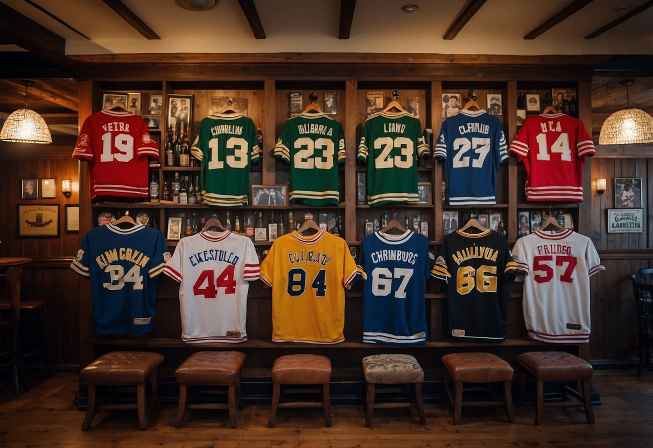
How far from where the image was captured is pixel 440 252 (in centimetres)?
373

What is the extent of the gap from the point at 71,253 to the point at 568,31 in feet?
18.4

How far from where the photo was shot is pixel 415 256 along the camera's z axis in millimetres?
3594

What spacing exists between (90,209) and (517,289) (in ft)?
12.8

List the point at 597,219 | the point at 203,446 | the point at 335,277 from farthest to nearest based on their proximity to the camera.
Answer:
the point at 597,219
the point at 335,277
the point at 203,446

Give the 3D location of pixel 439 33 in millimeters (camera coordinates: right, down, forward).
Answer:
(982, -1665, 3646)

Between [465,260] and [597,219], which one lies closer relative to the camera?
[465,260]

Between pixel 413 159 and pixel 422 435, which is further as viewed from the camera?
pixel 413 159

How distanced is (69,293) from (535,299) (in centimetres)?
485

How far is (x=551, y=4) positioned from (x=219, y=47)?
270cm

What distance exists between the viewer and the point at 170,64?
371cm

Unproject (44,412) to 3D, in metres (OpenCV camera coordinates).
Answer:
(-2.38, 1.59, 3.54)

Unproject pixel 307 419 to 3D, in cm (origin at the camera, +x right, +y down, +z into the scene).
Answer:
(-16, 157, 336)

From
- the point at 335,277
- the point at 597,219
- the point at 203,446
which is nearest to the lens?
the point at 203,446

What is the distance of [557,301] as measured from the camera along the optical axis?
3.62 meters

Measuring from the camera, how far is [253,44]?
3701mm

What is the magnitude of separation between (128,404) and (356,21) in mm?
3520

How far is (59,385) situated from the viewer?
13.7 feet

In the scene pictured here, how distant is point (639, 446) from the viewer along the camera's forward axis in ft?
9.66

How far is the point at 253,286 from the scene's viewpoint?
3.82m

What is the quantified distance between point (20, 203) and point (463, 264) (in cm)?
495

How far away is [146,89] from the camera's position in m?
3.92

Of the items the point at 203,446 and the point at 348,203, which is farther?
the point at 348,203
